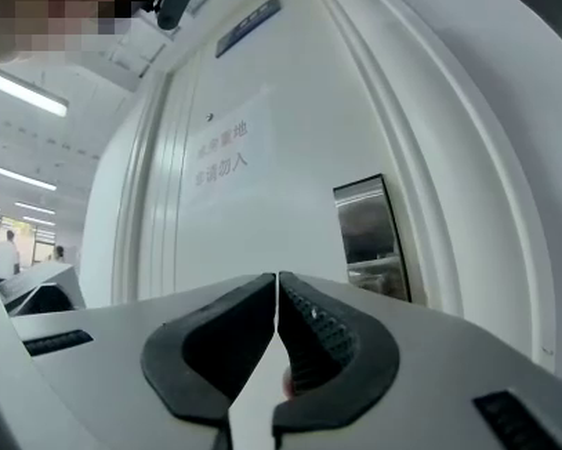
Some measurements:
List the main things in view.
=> White door, door frame, shiny metal plate, black gripper fingers, ceiling lights, people in the background
Could you figure out which of point x=301, y=79 and point x=258, y=93 is farther away?
=> point x=258, y=93
Camera-to-lock plate at x=370, y=229 range, in cm? Roughly is fine.
=> approx. 25 centimeters
How far from the camera would you say point x=122, y=61 is, in cm? Roughly is fine.
=> approx. 102 centimeters
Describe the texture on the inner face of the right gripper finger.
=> It has a dark, bumpy, grid-like texture.
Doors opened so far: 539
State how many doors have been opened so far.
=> So far, 539 doors have been opened.
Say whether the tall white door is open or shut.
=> The white door appears to be shut.
Guess how far point x=83, y=206 is from the lens. (Unit: cm) Roughly is fine.
=> approx. 284 centimeters
